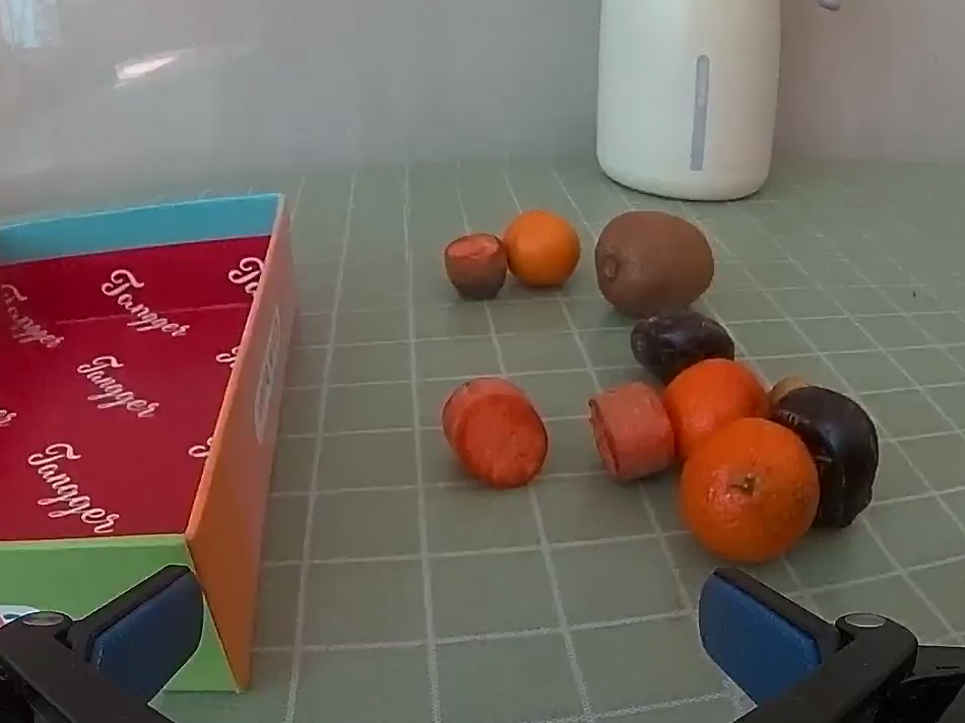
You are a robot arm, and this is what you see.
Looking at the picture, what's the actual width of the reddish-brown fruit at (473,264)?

3.1 cm

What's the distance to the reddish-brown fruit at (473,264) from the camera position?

36.4 cm

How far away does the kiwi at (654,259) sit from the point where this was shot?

33.6 cm

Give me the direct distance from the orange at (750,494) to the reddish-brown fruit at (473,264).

19.8 cm

